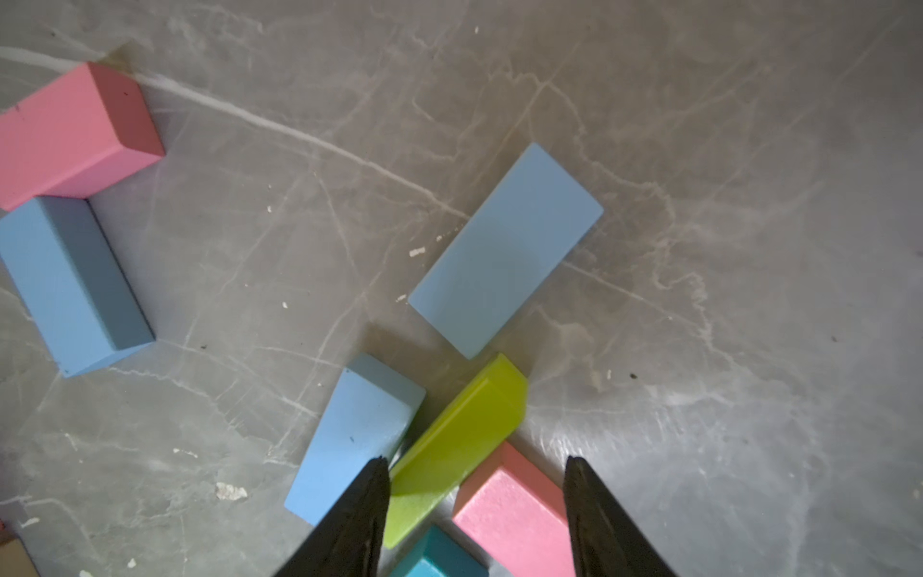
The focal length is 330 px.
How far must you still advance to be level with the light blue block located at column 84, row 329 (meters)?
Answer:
0.041 meters
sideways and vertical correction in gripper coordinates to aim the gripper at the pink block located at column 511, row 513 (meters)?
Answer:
0.013 meters to the right; 0.026 meters down
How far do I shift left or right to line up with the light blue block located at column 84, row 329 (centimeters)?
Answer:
14.9 centimeters to the left
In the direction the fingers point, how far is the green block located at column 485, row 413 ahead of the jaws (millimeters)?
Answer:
11 millimeters
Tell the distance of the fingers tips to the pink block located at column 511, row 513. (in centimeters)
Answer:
2.9 centimeters
